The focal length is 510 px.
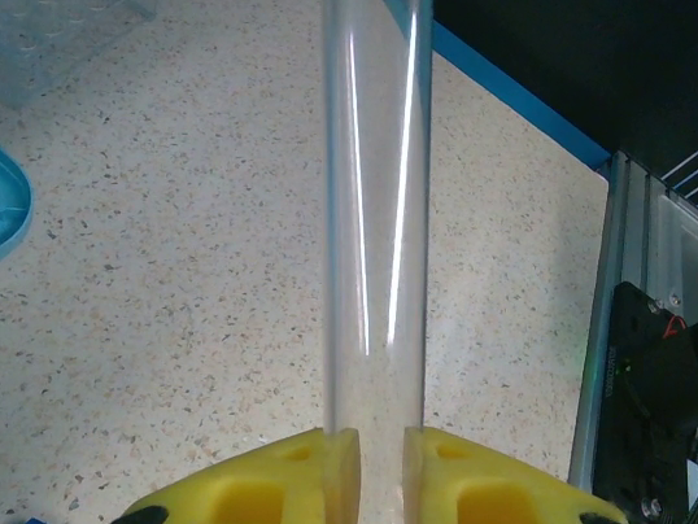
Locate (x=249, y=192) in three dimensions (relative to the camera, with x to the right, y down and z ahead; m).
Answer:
(-0.062, -0.043, 0.320)

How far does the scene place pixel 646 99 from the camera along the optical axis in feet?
1.716

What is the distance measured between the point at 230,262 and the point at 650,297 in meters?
0.358

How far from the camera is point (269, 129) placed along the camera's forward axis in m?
0.356

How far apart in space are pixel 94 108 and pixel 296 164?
12.7 centimetres

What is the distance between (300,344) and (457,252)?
14.8 cm

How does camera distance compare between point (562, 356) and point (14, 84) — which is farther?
point (562, 356)

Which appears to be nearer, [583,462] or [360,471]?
[360,471]

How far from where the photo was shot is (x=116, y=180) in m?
0.285

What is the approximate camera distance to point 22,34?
309 millimetres

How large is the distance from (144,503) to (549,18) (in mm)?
579

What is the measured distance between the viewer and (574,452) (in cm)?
31.7

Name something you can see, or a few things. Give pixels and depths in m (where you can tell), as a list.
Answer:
- speckled table [182,285]: 0.269 m
- clear tube [376,195]

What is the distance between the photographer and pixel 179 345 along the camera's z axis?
0.252 meters

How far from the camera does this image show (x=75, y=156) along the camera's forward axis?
283 millimetres

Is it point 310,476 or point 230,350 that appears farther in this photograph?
point 230,350

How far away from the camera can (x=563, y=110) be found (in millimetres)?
569

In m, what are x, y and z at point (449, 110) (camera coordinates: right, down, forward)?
(0.093, -0.139, 0.464)
